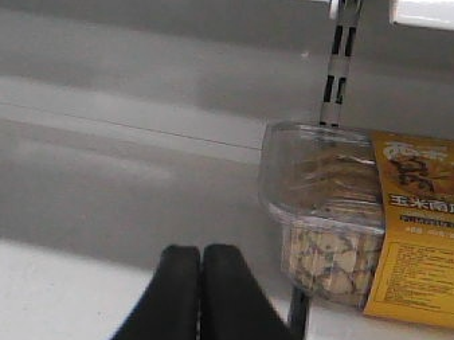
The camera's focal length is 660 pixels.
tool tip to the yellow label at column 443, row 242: 35.3 cm
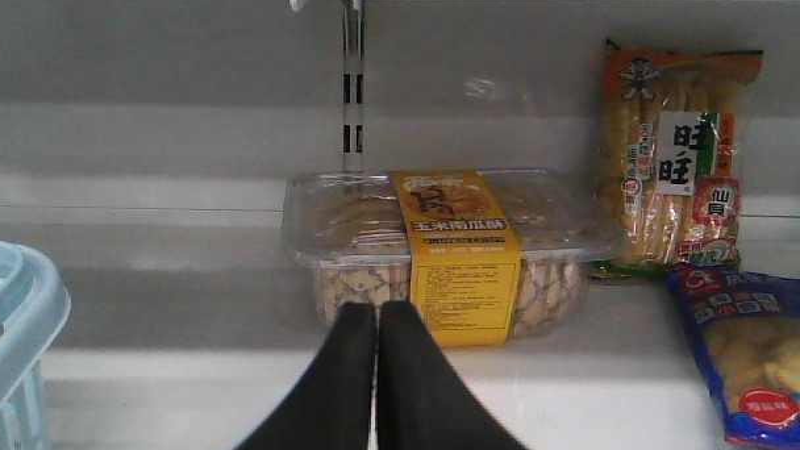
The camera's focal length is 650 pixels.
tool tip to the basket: 21.0 cm
